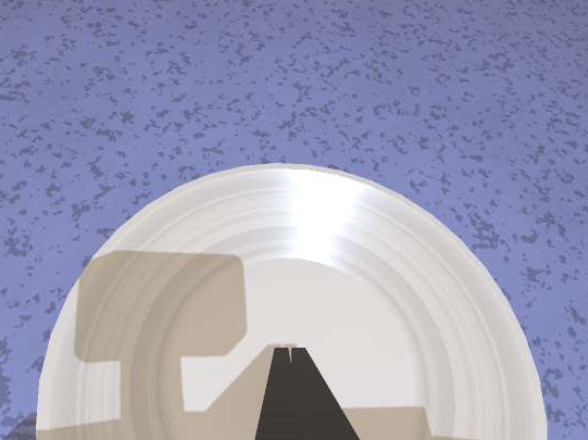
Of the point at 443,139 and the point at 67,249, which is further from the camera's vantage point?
the point at 443,139

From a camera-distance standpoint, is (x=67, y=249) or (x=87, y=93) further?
(x=87, y=93)

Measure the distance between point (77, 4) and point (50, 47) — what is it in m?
0.041

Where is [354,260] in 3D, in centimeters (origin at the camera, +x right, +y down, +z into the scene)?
(2.6, 1.7, 17.1)

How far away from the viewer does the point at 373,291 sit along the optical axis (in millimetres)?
168

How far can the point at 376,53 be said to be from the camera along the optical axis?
0.259 m

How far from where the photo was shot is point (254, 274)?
0.164 metres

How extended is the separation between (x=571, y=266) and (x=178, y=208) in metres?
0.180

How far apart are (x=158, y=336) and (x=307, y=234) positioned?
0.236ft

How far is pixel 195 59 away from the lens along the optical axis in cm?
23.3

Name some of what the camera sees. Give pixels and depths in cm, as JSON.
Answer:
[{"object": "plate", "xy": [289, 279], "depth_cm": 16.5}]

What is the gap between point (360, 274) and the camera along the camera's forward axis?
0.170 metres

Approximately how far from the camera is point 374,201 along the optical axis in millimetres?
172

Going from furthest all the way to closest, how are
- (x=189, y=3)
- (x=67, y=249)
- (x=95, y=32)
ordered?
(x=189, y=3), (x=95, y=32), (x=67, y=249)

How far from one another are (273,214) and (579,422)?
0.467 feet

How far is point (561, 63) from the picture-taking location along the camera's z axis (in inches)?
11.01

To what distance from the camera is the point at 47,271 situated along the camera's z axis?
0.156 metres

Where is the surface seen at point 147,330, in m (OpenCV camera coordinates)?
(-0.053, 0.040, 0.141)
